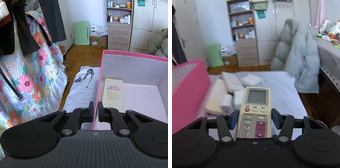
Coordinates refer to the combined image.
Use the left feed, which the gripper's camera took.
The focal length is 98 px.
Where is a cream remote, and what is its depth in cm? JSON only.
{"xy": [113, 92], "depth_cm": 24.7}
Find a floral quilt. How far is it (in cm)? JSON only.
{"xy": [28, 78], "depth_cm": 59.4}
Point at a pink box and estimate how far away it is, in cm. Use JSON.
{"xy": [139, 55], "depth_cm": 21.8}
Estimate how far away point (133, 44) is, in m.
1.778
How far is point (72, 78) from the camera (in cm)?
141.2
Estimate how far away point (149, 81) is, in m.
0.270
